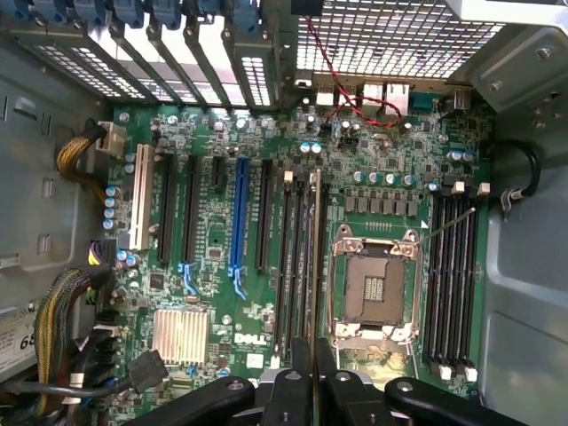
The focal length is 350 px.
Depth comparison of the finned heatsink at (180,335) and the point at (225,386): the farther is the finned heatsink at (180,335).
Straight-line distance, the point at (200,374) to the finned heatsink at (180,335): thirty-nine millimetres.
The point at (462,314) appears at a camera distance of two hundred eighty-eight millimetres.
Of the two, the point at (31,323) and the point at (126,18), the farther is the point at (31,323).
